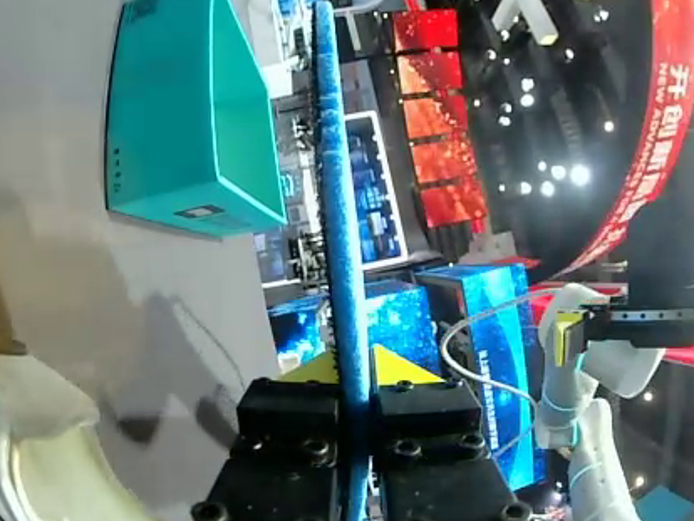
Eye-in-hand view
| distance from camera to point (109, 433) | 0.8ft. |
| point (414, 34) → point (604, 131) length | 13.6ft. |
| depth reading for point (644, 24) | 8.0ft. |
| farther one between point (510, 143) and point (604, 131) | Point (510, 143). |
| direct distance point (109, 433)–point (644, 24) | 17.6ft. |
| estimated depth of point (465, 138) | 20.4ft. |
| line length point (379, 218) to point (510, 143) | 9.5ft. |
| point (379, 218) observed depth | 21.2ft. |
